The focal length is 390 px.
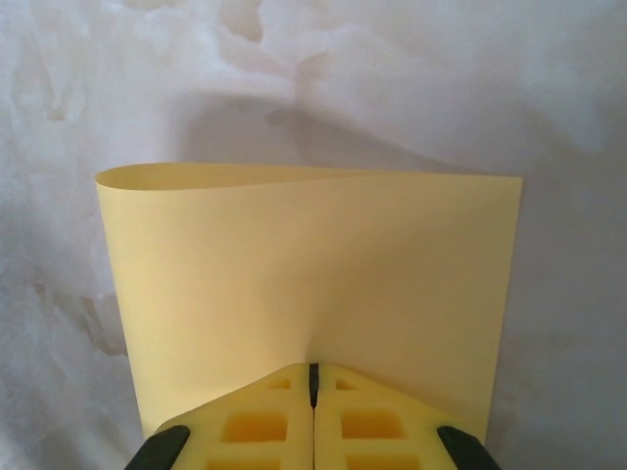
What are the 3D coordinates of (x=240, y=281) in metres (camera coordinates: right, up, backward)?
(-0.016, -0.009, -0.085)

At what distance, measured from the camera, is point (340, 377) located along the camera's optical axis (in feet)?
0.27

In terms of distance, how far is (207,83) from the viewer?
0.318 ft

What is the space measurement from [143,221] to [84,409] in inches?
4.86

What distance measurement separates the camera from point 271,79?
3.44 inches

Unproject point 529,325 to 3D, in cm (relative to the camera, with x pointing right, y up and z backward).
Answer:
(3.9, -1.6, -6.9)

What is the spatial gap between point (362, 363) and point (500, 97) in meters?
0.06

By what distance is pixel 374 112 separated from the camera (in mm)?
77

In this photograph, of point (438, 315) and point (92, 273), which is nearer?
point (438, 315)

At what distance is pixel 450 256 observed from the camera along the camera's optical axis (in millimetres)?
70

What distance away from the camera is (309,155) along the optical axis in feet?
0.28

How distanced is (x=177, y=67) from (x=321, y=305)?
73 mm

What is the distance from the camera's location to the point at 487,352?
0.236ft

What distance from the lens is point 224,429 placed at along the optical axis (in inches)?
2.61

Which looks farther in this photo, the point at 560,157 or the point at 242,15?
the point at 242,15

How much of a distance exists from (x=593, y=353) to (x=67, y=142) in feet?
0.52

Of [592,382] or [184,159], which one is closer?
[592,382]

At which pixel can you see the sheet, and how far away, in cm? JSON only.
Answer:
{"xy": [313, 264], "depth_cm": 7.9}
